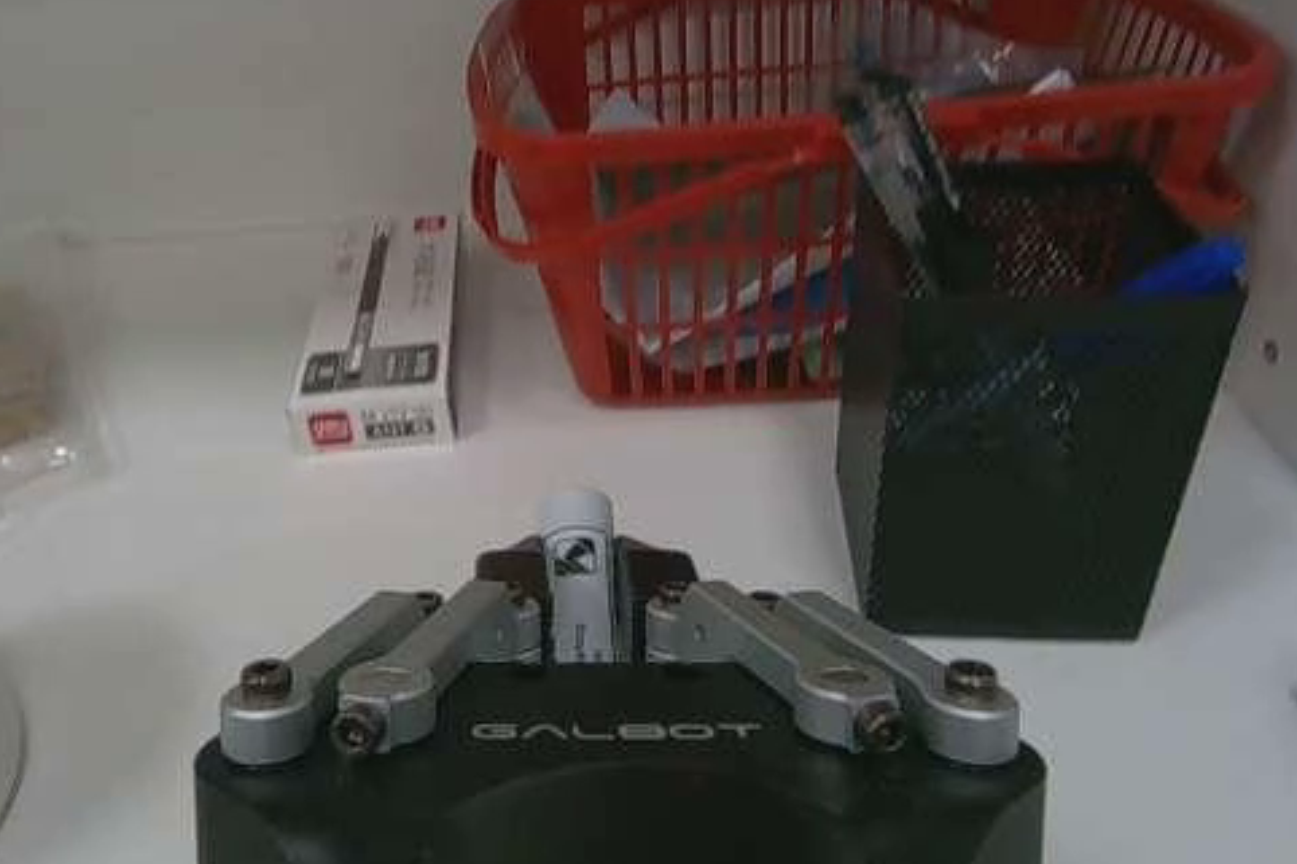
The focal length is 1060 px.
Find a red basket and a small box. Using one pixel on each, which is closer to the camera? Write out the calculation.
Red basket: pixel (687, 243), depth ≈ 33.2 cm
Small box: pixel (369, 388), depth ≈ 37.2 cm
Comparison: 33.2 < 37.2
Closer to the camera: red basket
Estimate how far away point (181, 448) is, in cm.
39.2
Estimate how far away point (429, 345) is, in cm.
39.2
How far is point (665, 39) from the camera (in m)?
0.460
